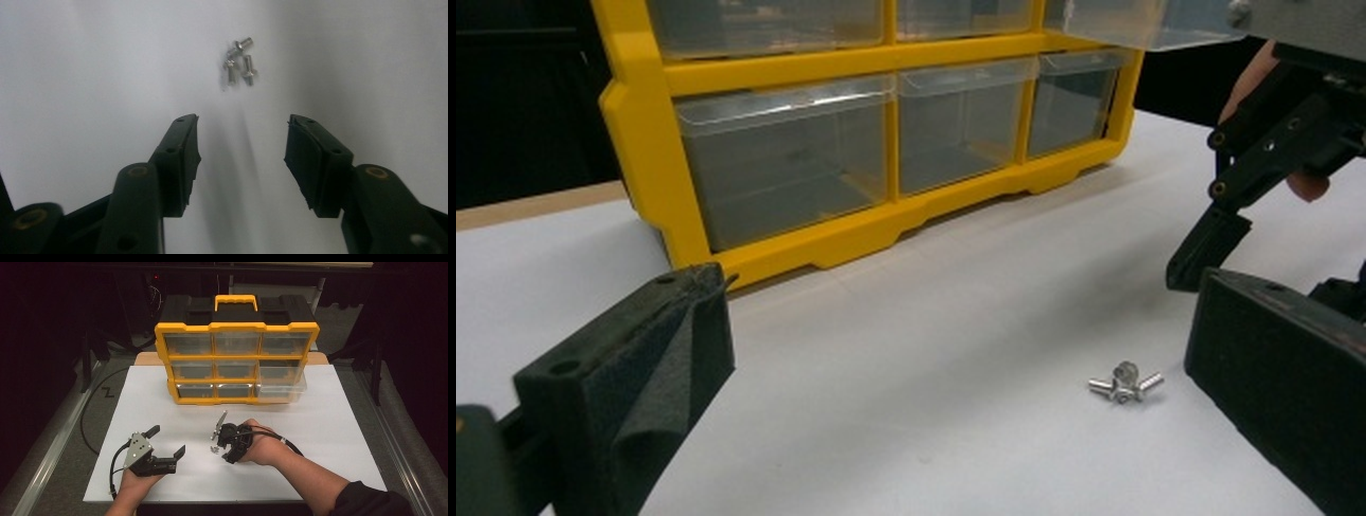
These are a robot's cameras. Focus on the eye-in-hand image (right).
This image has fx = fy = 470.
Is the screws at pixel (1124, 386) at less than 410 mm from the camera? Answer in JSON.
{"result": true}
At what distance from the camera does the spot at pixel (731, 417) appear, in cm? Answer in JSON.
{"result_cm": 19.0}
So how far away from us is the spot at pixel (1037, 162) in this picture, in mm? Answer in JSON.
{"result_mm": 377}
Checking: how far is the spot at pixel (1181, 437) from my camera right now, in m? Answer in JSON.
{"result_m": 0.184}
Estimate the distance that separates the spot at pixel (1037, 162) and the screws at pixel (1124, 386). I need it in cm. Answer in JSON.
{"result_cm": 22.1}
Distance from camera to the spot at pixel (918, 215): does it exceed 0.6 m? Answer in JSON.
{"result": false}
